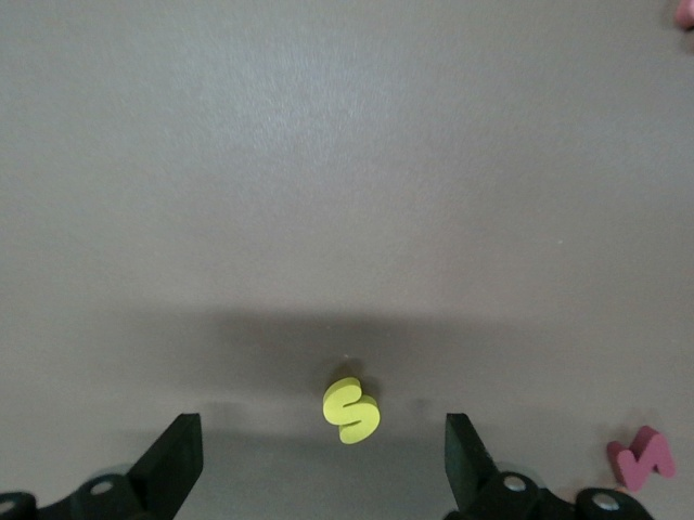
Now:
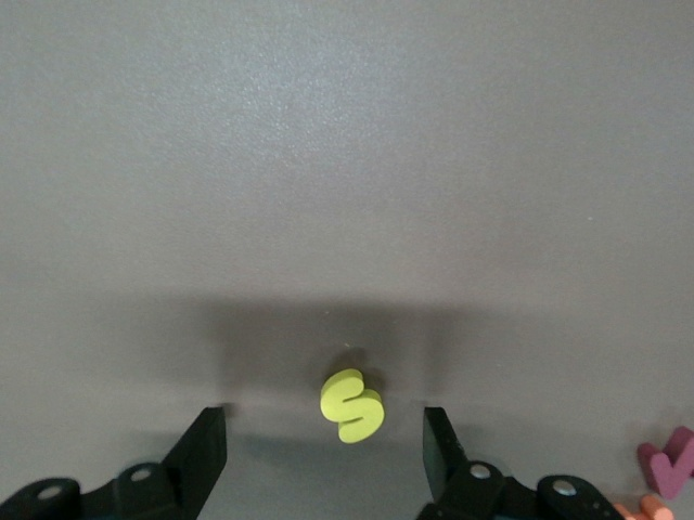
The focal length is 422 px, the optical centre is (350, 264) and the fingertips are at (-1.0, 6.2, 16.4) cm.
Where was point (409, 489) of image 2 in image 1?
[402, 485]
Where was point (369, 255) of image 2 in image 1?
[365, 276]
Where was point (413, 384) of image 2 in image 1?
[406, 390]
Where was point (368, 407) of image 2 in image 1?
[365, 412]
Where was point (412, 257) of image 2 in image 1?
[404, 277]
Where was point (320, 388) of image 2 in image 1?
[322, 395]
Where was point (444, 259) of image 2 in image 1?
[432, 279]
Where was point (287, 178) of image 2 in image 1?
[293, 208]
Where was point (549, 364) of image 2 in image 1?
[526, 371]
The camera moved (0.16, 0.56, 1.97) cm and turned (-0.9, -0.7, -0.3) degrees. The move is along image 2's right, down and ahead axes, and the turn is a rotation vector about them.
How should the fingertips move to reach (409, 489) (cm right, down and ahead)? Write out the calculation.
Match in image 1: (402, 485)
Lens distortion: small, but there's too little parallax to triangulate reliably
Estimated depth ≈ 16.8 cm
Right of the camera = (x - centre x) × depth / focal length = (409 - 350) × 16.8 / 422 = 2.3 cm
Down from the camera = (y - centre y) × depth / focal length = (489 - 264) × 16.8 / 422 = 9.0 cm
From the fingertips = (right, down, depth) - fingertips = (2.3, 9.0, 16.8) - (-1.0, 6.2, 16.4) = (3.3, 2.8, 0.4) cm
Between the fingers? no
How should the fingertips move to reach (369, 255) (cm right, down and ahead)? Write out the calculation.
Match in image 1: (365, 276)
Lens distortion: small, but there's too little parallax to triangulate reliably
Estimated depth ≈ 15.5 cm
Right of the camera = (x - centre x) × depth / focal length = (369 - 350) × 15.5 / 422 = 0.7 cm
Down from the camera = (y - centre y) × depth / focal length = (255 - 264) × 15.5 / 422 = -0.3 cm
From the fingertips = (right, down, depth) - fingertips = (0.7, -0.3, 15.5) - (-1.0, 6.2, 16.4) = (1.7, -6.5, -0.9) cm
Between the fingers? no
